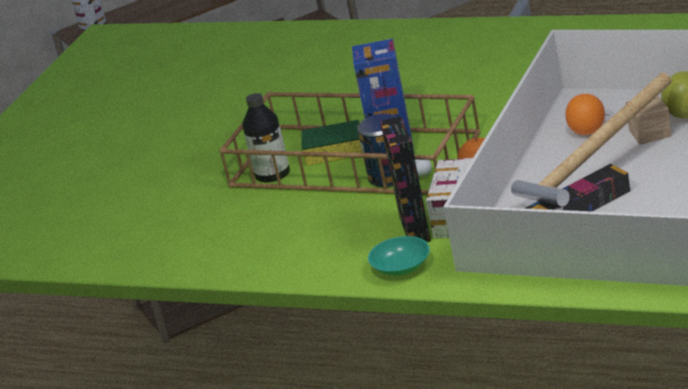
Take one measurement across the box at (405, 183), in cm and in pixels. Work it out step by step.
True size ≈ 19.7 cm
Endpoints: (393, 117), (416, 236)
Apparent size = sqrt((416 - 393)^2 + (236 - 117)^2) = 121 px
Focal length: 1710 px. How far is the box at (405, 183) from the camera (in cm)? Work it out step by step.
Distance = focal length * true size / apparent size = 1710 * 19.7 / 121 = 278.4 cm
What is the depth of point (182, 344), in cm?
432.7
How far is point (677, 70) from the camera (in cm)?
303.2
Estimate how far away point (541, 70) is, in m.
3.028
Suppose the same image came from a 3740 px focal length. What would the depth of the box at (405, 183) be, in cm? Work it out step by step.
Distance = focal length * true size / apparent size = 3740 * 19.7 / 121 = 608.9 cm
